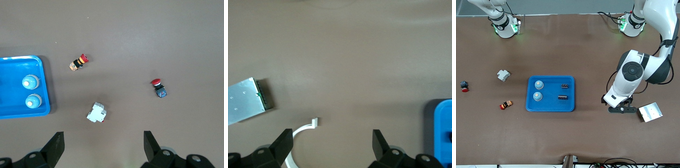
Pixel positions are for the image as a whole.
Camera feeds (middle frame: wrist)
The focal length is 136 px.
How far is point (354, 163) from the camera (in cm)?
38.2
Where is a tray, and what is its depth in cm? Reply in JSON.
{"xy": [442, 132], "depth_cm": 35.5}
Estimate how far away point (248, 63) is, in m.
0.403
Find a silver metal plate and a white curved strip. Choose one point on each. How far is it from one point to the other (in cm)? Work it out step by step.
Silver metal plate: pixel (243, 101), depth ≈ 36.7 cm
White curved strip: pixel (303, 128), depth ≈ 36.8 cm
Difference in the image plane ≈ 18.0 cm
Depth difference = 36.8 − 36.7 = 0.1 cm
Distance = √(difference in the image plane² + depth difference²) = √(18.0² + 0.1²) = 18.0 cm
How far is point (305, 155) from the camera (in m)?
0.395
